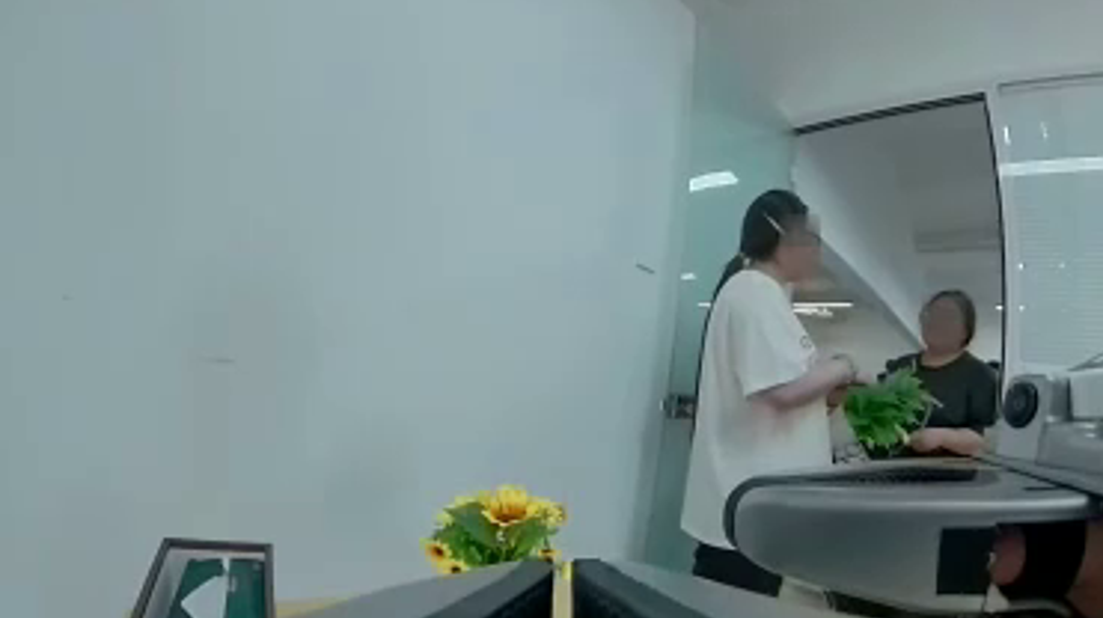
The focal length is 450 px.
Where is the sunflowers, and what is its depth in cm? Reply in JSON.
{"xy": [497, 527], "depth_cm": 54.8}
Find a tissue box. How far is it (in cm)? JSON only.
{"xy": [203, 589], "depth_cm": 32.8}
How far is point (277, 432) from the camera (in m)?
0.73
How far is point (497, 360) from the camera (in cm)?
103.3
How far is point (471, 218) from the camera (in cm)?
96.8
